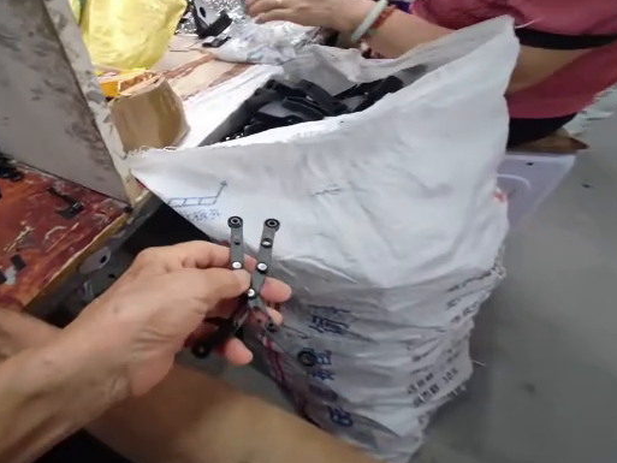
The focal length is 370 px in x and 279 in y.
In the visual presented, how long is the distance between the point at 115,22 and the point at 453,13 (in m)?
0.471

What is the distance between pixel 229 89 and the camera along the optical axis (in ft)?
1.503

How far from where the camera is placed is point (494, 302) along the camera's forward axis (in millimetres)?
1197

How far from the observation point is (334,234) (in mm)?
390

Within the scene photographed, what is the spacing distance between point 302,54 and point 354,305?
452 mm

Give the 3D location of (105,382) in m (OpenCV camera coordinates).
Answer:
(-0.084, 0.086, 0.162)

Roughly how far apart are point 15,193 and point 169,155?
6.66 inches

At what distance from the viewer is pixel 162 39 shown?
43.0cm

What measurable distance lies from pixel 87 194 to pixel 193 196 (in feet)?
0.348

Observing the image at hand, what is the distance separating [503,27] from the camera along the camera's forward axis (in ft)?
1.114

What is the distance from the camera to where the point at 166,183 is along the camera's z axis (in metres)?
0.353

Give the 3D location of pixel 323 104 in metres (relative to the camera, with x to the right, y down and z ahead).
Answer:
(0.023, -0.188, 0.435)

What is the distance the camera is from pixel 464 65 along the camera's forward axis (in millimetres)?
332

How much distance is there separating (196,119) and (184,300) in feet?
1.047

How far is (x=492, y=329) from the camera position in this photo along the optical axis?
1138 millimetres

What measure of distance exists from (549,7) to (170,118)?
0.442 meters

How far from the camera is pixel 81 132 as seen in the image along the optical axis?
0.223 m

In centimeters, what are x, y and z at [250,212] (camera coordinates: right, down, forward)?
(-5.2, -2.2, 37.4)
